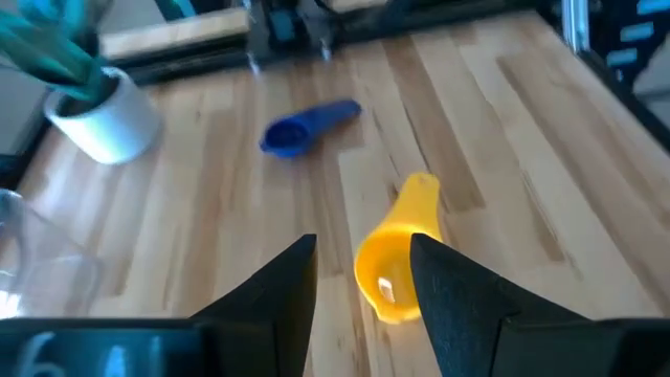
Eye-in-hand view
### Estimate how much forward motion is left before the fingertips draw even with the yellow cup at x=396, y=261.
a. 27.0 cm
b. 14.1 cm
b

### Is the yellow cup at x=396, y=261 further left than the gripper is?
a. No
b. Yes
a

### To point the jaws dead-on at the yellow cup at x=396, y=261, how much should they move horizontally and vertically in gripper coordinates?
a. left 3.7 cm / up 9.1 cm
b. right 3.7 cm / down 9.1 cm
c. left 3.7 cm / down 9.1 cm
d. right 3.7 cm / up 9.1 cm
b

